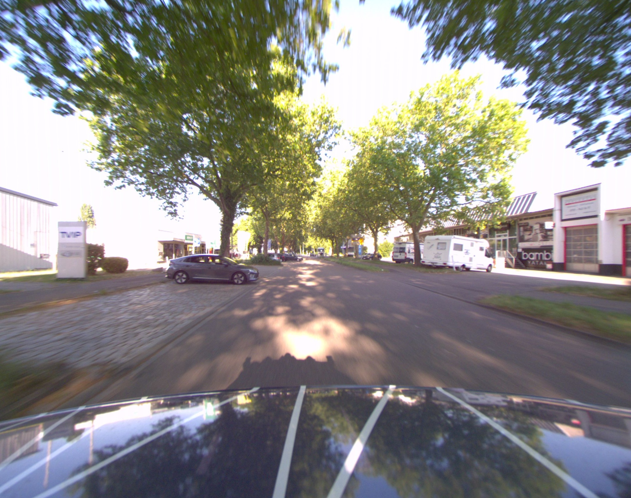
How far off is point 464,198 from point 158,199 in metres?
25.1

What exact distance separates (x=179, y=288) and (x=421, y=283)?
1148 centimetres

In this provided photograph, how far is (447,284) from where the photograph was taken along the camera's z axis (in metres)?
12.6

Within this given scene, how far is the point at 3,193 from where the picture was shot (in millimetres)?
15100

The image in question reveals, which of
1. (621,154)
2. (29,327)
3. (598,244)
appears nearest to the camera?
(29,327)

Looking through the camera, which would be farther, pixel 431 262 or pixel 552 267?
pixel 552 267

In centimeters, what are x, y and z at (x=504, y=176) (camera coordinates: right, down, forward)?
(1427, -551, 2099)

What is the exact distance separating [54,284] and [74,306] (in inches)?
222

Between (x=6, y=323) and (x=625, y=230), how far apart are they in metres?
35.7

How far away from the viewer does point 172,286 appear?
1194cm

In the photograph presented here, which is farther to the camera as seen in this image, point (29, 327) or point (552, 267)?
point (552, 267)

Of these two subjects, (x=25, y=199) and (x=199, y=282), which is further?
(x=25, y=199)

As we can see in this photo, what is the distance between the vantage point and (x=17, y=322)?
5.66m

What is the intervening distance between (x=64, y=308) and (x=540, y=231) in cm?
3736

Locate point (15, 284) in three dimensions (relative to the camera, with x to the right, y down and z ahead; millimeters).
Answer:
(-12761, 1517, 10539)

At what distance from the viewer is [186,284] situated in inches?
478

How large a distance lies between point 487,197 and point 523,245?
12.2 metres

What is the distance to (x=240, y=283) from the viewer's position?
1387 centimetres

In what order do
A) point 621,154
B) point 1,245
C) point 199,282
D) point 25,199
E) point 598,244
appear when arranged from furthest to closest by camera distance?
point 598,244 → point 25,199 → point 1,245 → point 199,282 → point 621,154

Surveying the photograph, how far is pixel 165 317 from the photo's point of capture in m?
6.58

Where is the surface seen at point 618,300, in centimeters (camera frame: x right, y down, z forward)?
(850, 145, 788)

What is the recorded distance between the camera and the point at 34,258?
16.9m

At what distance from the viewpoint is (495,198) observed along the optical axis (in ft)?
73.9
